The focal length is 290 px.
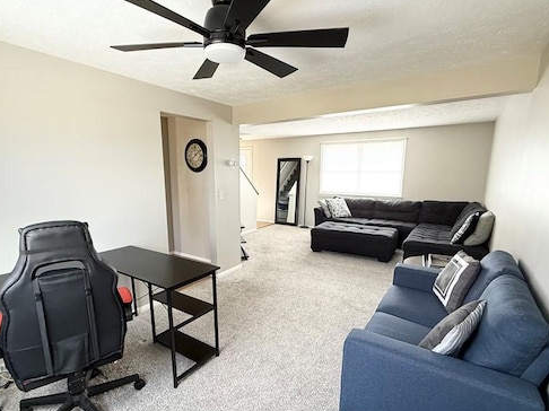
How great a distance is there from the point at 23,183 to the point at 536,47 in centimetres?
395

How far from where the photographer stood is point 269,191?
26.9 feet

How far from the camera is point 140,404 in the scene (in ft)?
5.71

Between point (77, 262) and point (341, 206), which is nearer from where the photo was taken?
point (77, 262)

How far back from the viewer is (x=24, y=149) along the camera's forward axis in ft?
6.84

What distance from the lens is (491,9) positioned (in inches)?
70.8

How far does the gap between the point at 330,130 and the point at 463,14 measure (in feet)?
15.2

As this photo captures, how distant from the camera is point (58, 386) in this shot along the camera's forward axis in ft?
6.13

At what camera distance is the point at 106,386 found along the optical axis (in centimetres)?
177

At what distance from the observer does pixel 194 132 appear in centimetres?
408

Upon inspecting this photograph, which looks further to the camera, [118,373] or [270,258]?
[270,258]

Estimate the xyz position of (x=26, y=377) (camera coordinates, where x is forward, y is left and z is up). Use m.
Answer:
(1.32, 1.24, -0.86)

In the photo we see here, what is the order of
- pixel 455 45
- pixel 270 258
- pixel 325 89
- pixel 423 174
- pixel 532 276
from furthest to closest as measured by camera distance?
pixel 423 174 > pixel 270 258 > pixel 325 89 > pixel 455 45 > pixel 532 276

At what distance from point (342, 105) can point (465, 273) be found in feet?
6.61

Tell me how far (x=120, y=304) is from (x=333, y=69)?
251cm

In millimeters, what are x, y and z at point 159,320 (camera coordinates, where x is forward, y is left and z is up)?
(2806, 1172, -1169)

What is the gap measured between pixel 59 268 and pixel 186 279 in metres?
0.78

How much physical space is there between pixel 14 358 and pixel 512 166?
13.9 feet

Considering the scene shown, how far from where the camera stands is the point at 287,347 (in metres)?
2.43

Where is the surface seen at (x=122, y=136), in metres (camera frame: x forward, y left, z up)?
(2.74, 1.46, 0.66)

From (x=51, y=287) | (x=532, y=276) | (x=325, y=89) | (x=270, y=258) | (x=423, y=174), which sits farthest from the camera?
(x=423, y=174)

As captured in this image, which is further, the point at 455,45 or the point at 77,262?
the point at 455,45

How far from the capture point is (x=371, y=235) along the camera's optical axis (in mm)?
4931
